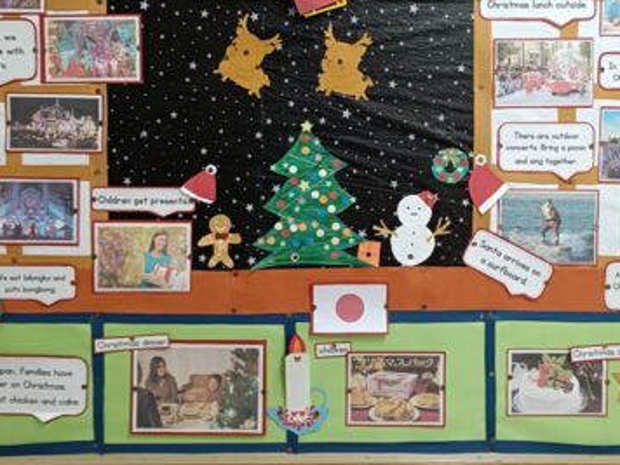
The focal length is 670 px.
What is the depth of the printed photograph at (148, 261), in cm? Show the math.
Endpoints: (92, 256), (191, 256)
Actual size ≈ 20.3 cm
Apparent size = 191 - 92 = 99 px
Depth = focal length · actual size / apparent size = 670 · 20.3 / 99 = 137.4 cm
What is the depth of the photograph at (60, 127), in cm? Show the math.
Endpoints: (6, 122), (103, 124)
Actual size ≈ 19.8 cm
Apparent size = √((103 - 6)² + (124 - 122)²) = 97 px
Depth = focal length · actual size / apparent size = 670 · 19.8 / 97 = 136.8 cm
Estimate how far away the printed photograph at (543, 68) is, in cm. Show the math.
Endpoints: (493, 72), (592, 72)
Actual size ≈ 20.3 cm
Apparent size = 592 - 493 = 99 px
Depth = focal length · actual size / apparent size = 670 · 20.3 / 99 = 137.4 cm
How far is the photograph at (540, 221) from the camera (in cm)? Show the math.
Endpoints: (495, 226), (598, 226)
Actual size ≈ 20.4 cm
Apparent size = 598 - 495 = 103 px
Depth = focal length · actual size / apparent size = 670 · 20.4 / 103 = 132.7 cm
